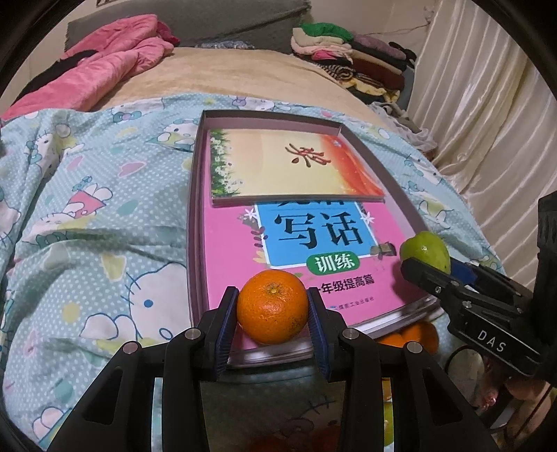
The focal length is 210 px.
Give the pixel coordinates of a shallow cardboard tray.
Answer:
[380, 169]

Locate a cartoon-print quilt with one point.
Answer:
(87, 226)

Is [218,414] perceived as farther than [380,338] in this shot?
No

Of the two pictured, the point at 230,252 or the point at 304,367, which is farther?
the point at 230,252

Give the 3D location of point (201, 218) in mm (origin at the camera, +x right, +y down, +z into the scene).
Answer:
(-62, -17, 177)

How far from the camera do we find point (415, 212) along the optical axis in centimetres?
20.3

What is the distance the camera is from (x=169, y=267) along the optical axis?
146 millimetres

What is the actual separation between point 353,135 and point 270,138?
0.447ft

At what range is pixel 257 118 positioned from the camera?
274 millimetres

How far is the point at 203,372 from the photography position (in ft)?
0.202

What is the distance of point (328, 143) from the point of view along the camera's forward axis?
11.28 inches

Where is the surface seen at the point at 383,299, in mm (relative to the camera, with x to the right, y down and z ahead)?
(93, 53, 162)

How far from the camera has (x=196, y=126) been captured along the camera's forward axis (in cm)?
27.2

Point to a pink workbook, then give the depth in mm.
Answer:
(244, 250), 168 mm

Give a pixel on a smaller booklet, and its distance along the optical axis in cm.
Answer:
(289, 167), 22.9 cm

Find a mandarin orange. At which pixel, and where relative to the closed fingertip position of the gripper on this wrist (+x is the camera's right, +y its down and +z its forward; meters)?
[272, 306], offset (0.000, -0.003, -0.033)

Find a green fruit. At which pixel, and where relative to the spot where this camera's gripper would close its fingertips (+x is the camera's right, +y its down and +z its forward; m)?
(425, 250), offset (0.118, -0.025, 0.006)

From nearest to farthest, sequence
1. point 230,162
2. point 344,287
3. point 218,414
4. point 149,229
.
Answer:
1. point 218,414
2. point 149,229
3. point 344,287
4. point 230,162

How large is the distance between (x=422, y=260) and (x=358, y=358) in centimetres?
11.8

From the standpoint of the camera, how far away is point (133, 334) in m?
0.113

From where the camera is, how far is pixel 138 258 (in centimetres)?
14.3

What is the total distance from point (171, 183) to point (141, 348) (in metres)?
0.157

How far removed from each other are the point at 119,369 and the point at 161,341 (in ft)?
0.246
